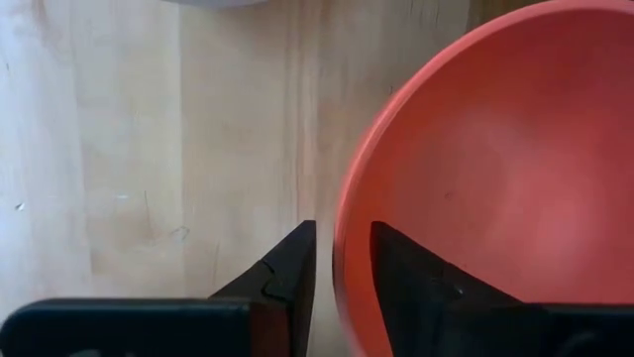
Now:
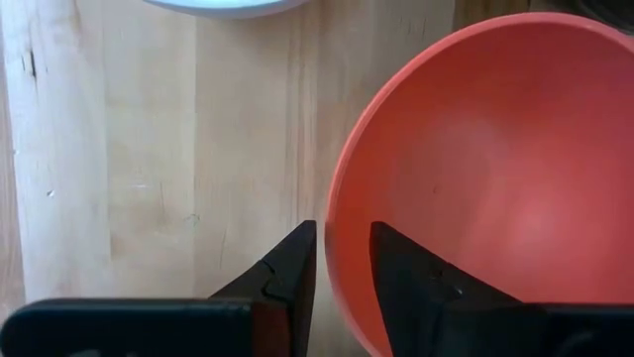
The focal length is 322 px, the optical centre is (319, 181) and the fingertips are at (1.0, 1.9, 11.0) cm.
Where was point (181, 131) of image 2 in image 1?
[166, 136]
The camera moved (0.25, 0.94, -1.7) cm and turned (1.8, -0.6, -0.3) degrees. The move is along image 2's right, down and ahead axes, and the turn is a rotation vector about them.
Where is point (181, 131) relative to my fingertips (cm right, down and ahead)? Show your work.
In image 1: (166, 136)
Lens distortion: small
With the camera's turn undone = (166, 136) rotated by (-1.8, 0.6, 0.3) degrees = (171, 146)
Parallax in y = 146 - 131 = 15 px
Pixels from centre = 146 - 181 = -35 px
Depth = (focal length * move down - pixels from centre * move ahead) / parallax = (322 * 0.94 - (-35) * (-1.7)) / 15 = (302.68 - 59.5) / 15 = 243.18 / 15 = 16.2 cm
Right of the camera = (x - centre x) * depth / focal length = (181 - 319) * 16.2 / 322 = -6.9 cm
Down from the camera = (y - centre y) * depth / focal length = (131 - 181) * 16.2 / 322 = -2.5 cm
From the fingertips = (right, down, depth) - fingertips = (-6.9, -2.5, 16.2) - (1.0, 1.9, 11.0) = (-7.9, -4.4, 5.2) cm
Is that point where the fingertips would close? no
